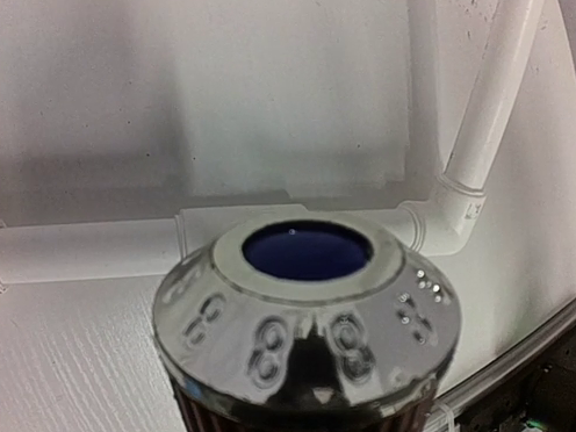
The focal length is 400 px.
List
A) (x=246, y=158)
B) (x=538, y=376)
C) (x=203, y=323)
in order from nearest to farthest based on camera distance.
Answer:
1. (x=203, y=323)
2. (x=246, y=158)
3. (x=538, y=376)

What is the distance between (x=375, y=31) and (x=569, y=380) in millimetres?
318

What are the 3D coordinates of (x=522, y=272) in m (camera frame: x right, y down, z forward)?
(0.202, 0.048, 0.298)

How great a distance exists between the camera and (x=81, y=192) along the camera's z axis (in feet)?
0.58

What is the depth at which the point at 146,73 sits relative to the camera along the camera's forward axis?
18.3 cm

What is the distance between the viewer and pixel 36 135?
165mm

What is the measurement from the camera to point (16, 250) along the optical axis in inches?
5.65

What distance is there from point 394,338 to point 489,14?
313mm

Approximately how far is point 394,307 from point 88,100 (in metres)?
0.17

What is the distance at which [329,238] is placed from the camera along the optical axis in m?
0.08

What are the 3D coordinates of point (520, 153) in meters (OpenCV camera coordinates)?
(0.193, -0.053, 0.287)

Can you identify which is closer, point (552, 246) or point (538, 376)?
point (538, 376)

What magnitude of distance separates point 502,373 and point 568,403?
0.218 ft

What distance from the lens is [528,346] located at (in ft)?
0.99

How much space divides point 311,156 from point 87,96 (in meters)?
0.12

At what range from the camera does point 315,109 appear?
0.22 meters

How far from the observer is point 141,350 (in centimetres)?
19.1

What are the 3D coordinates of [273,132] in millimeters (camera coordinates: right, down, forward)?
(-8, -45, 209)

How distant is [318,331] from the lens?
60 mm

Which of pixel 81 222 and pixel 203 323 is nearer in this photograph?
pixel 203 323

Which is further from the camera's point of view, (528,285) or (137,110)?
(528,285)

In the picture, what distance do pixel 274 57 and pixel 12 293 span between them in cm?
18.7

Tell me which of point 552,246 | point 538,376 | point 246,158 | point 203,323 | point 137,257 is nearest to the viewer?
point 203,323
